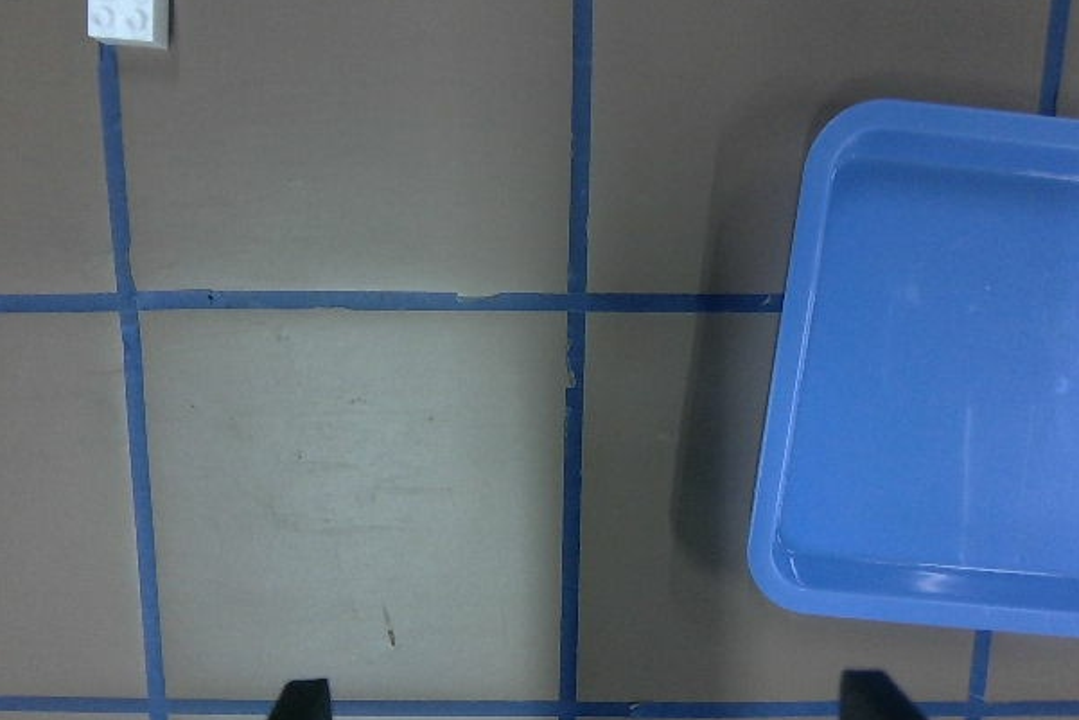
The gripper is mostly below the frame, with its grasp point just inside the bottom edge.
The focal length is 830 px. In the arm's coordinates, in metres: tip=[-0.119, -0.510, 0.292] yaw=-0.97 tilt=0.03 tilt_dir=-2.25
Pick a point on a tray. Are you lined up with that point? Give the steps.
Tray: at (918, 498)
Spot straight below the gripper: (536, 421)
Gap right in the image: about 0.212 m
Gap up in the image: about -0.047 m
Image right, in the arm's axes = (cos(yaw), sin(yaw)) = (cos(-0.97), sin(-0.97)) = (0.565, -0.825)
Image up, in the arm's axes = (-sin(yaw), cos(yaw)) = (0.825, 0.565)
Move = gap right * image right + gap up * image up = 0.212 * (0.565, -0.825) + (-0.047) * (0.825, 0.565) = (0.081, -0.201) m
Goal = tip + move = (-0.119, -0.510) + (0.081, -0.201) = (-0.038, -0.711) m
Length of the move = sqrt(0.081^2 + (-0.201)^2) = 0.217 m
Lined up (within 0.02 m)? 0.217 >= 0.02, so no
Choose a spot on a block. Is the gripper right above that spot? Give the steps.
Block: at (128, 0)
Spot straight below the gripper: (536, 421)
Gap right in the image: about -0.194 m
Gap up in the image: about 0.216 m
Image right, in the arm's axes = (cos(yaw), sin(yaw)) = (cos(-0.97), sin(-0.97)) = (0.565, -0.825)
Image up, in the arm's axes = (-sin(yaw), cos(yaw)) = (0.825, 0.565)
Move = gap right * image right + gap up * image up = -0.194 * (0.565, -0.825) + 0.216 * (0.825, 0.565) = (0.069, 0.282) m
Goal = tip + move = (-0.119, -0.510) + (0.069, 0.282) = (-0.050, -0.228) m
Length of the move = sqrt(0.069^2 + 0.282^2) = 0.290 m
Lined up (within 0.02 m)? 0.290 >= 0.02, so no
